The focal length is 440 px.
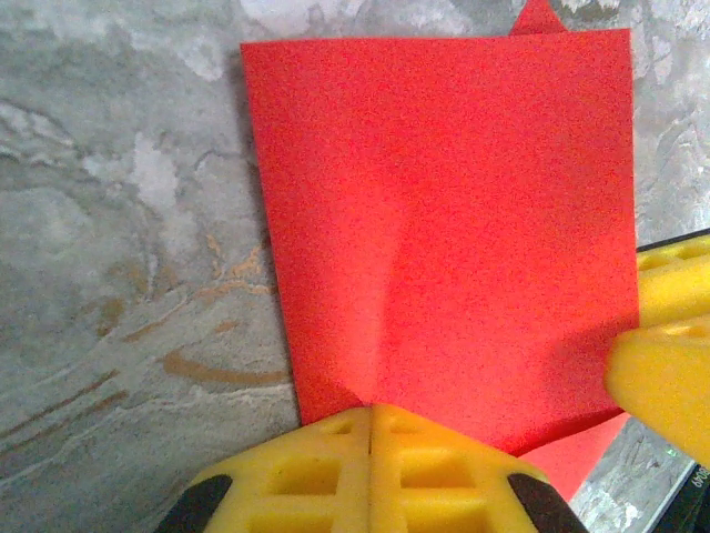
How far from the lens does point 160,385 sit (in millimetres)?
66

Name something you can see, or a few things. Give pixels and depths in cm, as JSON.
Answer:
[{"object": "marble table", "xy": [122, 278], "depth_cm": 5.9}]

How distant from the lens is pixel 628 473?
0.683 feet

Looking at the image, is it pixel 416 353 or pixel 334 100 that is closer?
pixel 334 100

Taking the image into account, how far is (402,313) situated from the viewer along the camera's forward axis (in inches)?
3.45

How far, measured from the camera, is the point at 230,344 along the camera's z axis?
2.79 inches

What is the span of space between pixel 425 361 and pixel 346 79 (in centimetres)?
5.8

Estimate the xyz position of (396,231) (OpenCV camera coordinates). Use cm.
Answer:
(0.7, -0.7, 8.2)

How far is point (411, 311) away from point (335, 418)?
0.025 meters

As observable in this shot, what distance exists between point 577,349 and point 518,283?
3.0 centimetres

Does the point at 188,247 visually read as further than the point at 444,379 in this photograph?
No

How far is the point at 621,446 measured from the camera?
19.4cm

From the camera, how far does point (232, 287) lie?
0.069m

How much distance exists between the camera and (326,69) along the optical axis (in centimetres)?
6.7

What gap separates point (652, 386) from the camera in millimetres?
88

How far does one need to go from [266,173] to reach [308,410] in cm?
4.4

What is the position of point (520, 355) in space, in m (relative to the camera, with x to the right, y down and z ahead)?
(0.040, 0.022, 0.108)

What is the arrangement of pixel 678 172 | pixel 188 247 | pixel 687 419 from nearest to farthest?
pixel 188 247 < pixel 687 419 < pixel 678 172
